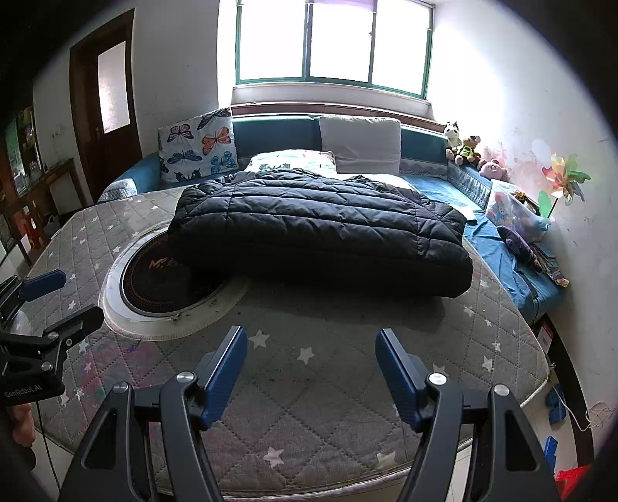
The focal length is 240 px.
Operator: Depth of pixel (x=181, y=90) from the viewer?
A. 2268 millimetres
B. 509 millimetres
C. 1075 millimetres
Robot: C.
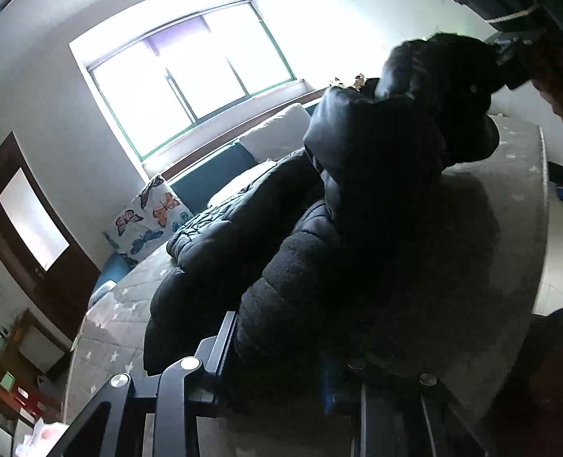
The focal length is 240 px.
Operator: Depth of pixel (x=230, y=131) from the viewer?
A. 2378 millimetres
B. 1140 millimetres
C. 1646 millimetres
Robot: A.
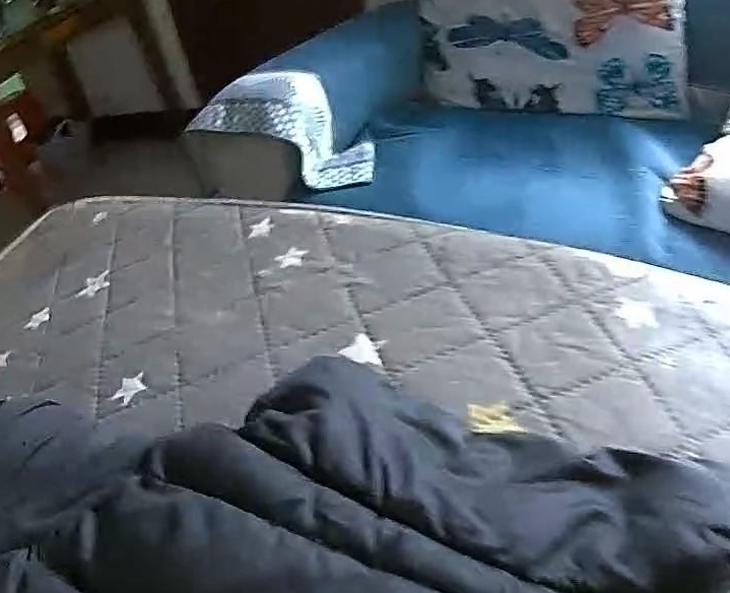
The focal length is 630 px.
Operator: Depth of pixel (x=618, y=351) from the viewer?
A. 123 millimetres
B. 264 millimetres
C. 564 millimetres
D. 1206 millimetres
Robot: B.
